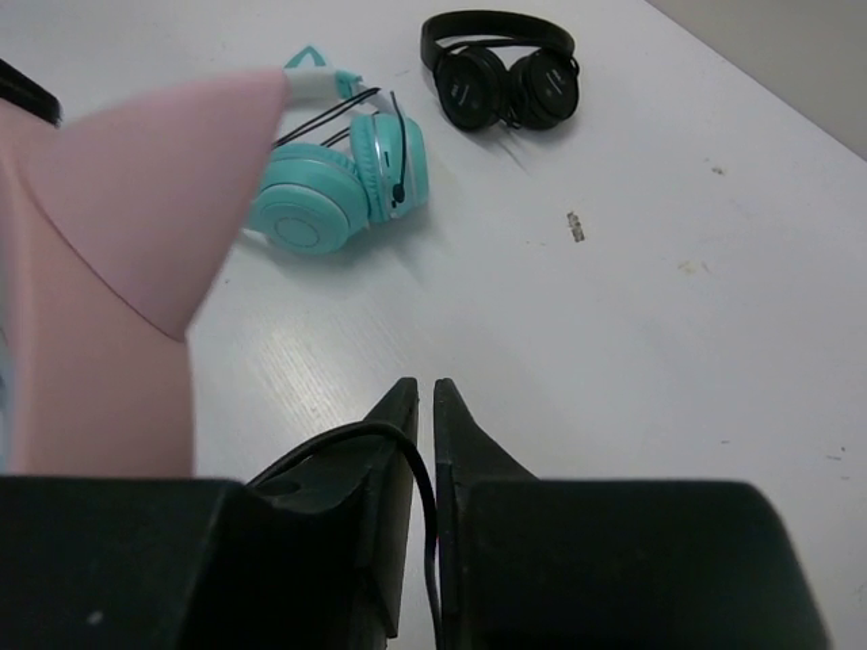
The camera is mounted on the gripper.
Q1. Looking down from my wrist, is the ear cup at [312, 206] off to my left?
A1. Yes.

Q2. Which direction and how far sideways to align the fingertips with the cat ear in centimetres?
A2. Left 4.3cm.

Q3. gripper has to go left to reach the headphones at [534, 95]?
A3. No.

